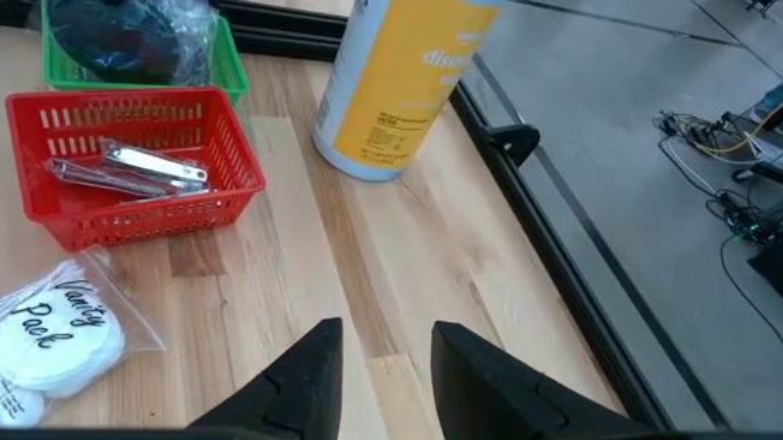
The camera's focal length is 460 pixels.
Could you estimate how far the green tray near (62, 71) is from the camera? 0.360 m
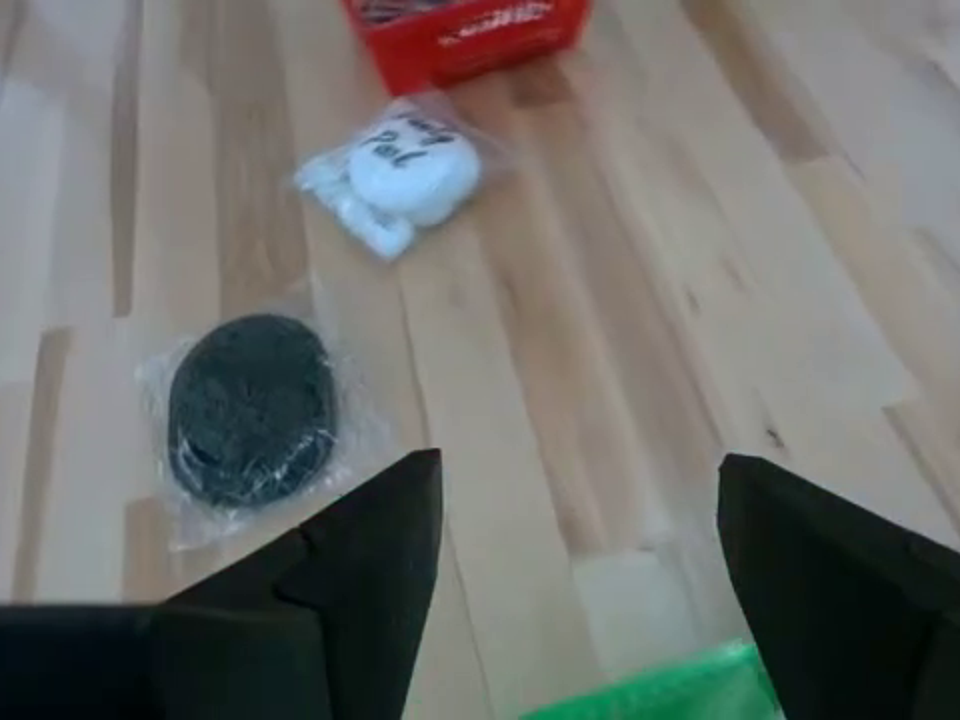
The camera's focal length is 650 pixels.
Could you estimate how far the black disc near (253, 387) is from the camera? 0.293 m
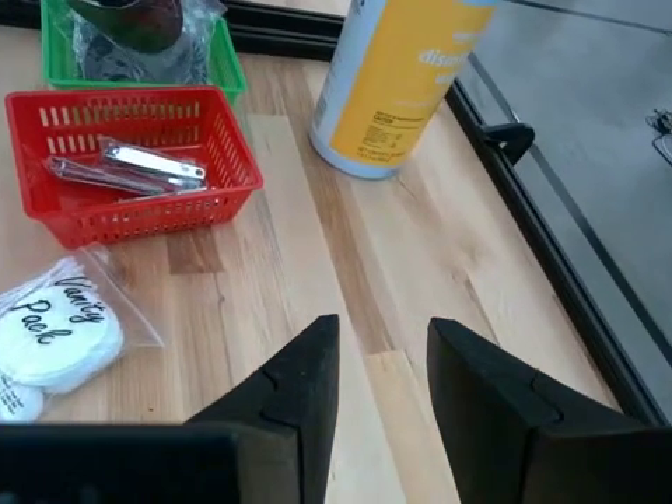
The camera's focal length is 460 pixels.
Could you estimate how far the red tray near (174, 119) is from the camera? 0.386 m
